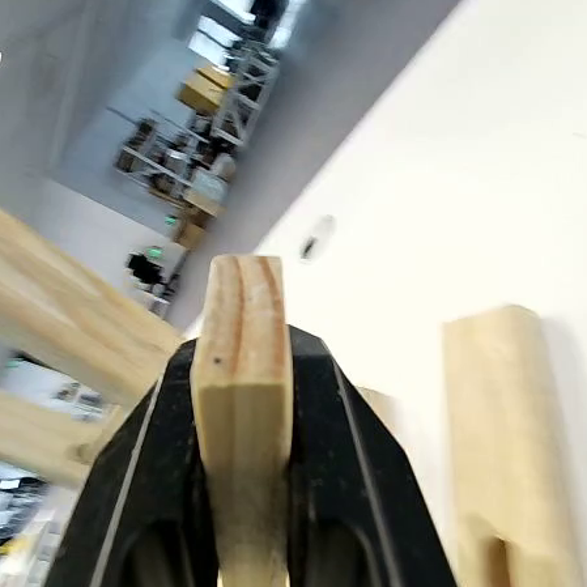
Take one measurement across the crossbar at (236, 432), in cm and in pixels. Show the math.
Real span ≈ 1.4 cm
Endpoints: (196, 432), (292, 432)
Span in the image = 292 - 196 = 96 px
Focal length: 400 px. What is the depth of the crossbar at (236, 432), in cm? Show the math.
Depth = focal length · real span / span in the image = 400 · 1.4 / 96 = 5.8 cm
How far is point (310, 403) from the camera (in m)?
0.07
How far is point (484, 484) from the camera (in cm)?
14.6
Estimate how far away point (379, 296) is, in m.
0.28
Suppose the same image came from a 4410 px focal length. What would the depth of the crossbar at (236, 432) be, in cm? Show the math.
Depth = focal length · real span / span in the image = 4410 · 1.4 / 96 = 64.3 cm
